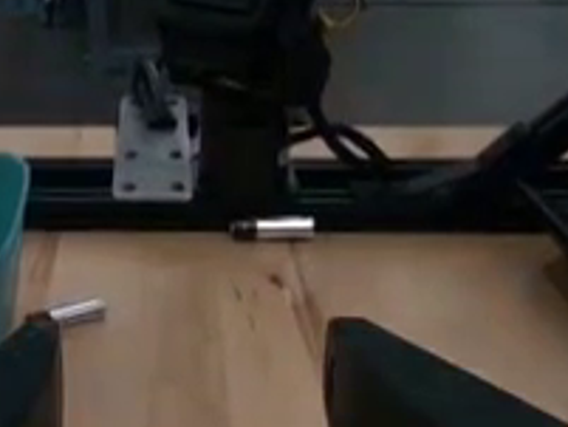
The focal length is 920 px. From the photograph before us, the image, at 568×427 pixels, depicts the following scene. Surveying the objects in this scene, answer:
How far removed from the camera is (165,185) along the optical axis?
1.895 ft

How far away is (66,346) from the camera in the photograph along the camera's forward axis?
444mm

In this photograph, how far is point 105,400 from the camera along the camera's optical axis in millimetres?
408

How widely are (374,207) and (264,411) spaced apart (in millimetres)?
199

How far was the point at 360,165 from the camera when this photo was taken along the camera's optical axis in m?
0.618

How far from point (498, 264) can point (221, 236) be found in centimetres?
15.9

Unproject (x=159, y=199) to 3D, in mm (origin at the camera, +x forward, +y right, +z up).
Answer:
(560, -78, 9)

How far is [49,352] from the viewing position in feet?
0.305

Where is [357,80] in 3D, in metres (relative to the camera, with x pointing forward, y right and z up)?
(3.381, 0.243, 0.474)

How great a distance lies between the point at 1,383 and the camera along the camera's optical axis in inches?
3.29

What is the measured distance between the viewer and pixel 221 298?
19.57 inches

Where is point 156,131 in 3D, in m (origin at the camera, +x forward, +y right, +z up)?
(0.649, -0.092, 0.058)

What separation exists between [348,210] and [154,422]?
0.732ft

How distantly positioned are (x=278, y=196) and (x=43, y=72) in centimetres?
279.1

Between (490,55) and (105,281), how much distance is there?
342.1 cm

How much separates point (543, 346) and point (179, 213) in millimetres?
217

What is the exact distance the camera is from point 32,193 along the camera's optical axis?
1.854ft

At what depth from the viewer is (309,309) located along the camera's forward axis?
0.495m
